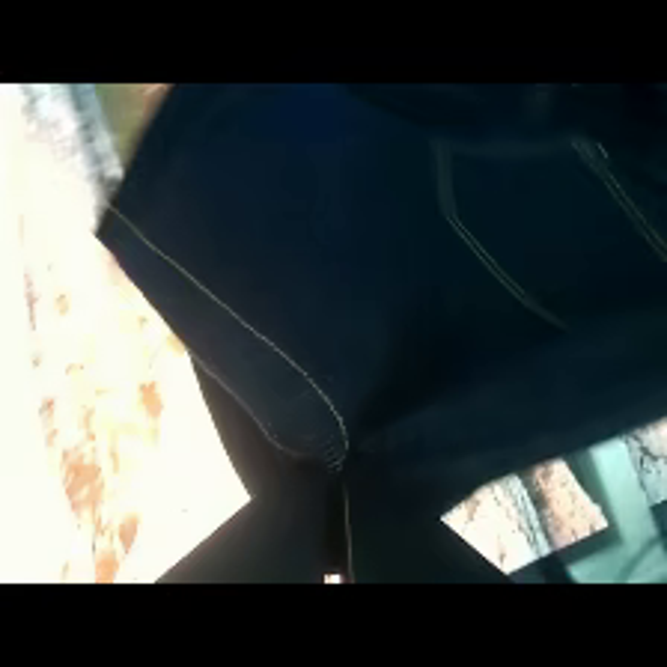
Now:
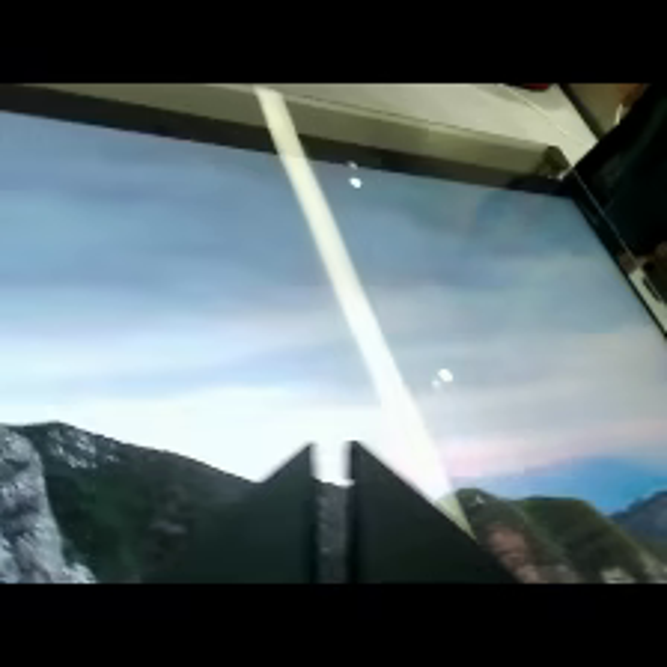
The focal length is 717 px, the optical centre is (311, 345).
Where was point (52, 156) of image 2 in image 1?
out of view
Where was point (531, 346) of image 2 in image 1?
out of view
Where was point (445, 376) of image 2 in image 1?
out of view
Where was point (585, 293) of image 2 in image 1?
out of view
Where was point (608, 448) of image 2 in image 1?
out of view
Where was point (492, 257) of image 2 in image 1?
out of view
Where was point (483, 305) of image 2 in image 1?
out of view
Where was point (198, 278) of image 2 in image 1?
out of view
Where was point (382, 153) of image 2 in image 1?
out of view
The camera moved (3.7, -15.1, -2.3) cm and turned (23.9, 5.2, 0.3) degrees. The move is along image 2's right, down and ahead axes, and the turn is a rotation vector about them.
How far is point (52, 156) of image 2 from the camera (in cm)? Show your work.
Same point in image 1: out of view, so can't triangulate
Depth by eye: about 71.6 cm
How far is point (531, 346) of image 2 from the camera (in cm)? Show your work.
Same point in image 1: out of view, so can't triangulate
Depth by eye: about 84.6 cm
